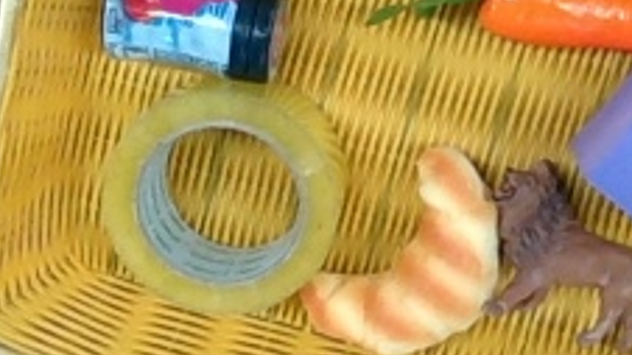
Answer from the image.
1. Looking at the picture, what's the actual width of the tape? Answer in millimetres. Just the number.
112
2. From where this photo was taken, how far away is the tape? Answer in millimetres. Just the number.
524
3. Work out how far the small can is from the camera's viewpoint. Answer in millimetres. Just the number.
500
